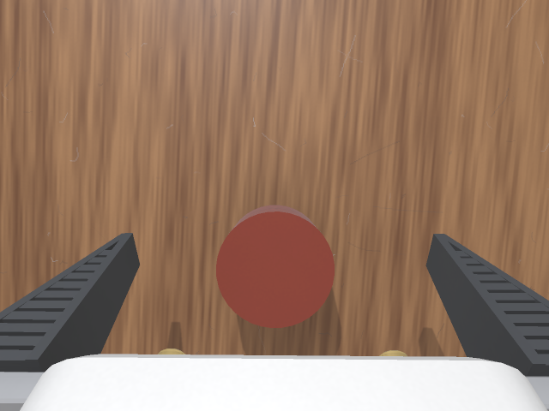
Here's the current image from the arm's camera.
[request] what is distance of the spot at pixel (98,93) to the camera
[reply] Around 5.5 inches.
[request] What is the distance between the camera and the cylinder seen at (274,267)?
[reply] Around 4.6 inches.
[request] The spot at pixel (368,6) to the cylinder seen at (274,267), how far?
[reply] Around 4.0 inches.
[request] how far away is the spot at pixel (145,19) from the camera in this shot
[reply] Around 5.4 inches.
